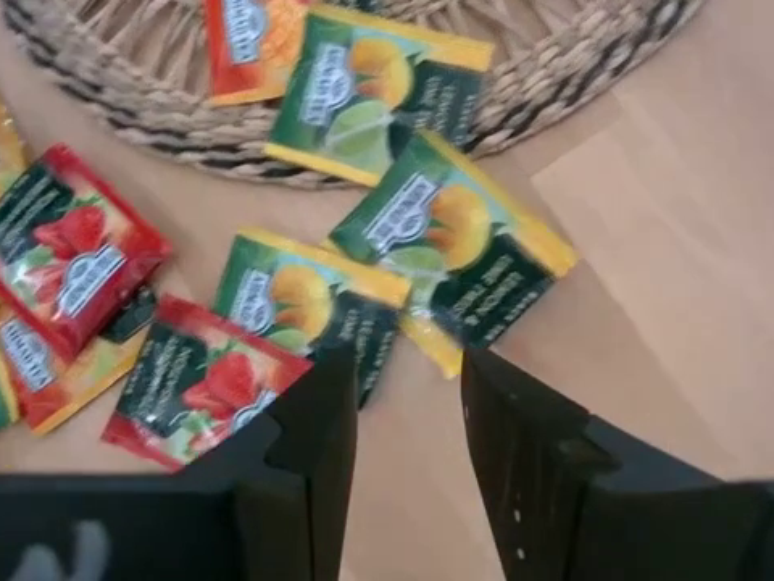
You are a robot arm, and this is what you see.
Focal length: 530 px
Prompt: would 200 mm of forward travel leave the gripper short of the brand label near (328, 89)
Write 1 for yes and 0 for no.
Response: 0

Prompt: how far is the red sachet near (60, 249) away from the gripper tips
Response: 178 mm

Prompt: Which way is the brand label near (328, 89), left or right of the gripper jaws?
Response: left

Prompt: In the tool frame, what's the up-or-down component of the offset to the brand label near (328, 89) from the tool axis?
Response: up: 57 mm

